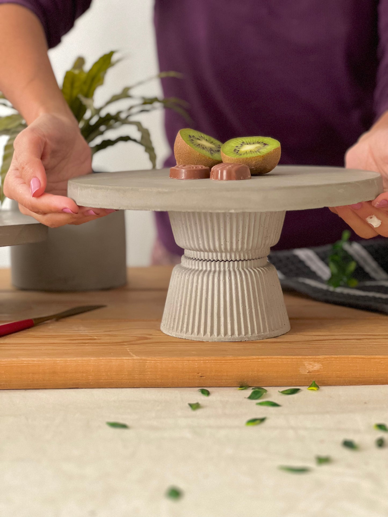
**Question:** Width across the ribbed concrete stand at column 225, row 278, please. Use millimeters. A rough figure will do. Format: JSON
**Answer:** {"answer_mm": 117}

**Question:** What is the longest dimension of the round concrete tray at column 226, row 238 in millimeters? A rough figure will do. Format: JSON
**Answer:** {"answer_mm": 283}

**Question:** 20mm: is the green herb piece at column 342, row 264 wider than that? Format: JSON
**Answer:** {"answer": true}

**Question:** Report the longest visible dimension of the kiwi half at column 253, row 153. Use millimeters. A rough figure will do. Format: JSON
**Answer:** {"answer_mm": 55}

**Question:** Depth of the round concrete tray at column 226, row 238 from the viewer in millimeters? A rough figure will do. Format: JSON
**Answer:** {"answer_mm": 829}

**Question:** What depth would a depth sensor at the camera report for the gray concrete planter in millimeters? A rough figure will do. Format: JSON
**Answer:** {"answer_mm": 1044}

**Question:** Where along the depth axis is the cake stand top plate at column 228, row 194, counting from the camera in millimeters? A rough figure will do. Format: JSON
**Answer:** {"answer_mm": 751}

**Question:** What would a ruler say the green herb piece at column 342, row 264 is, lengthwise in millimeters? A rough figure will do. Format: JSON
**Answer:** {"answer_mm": 62}

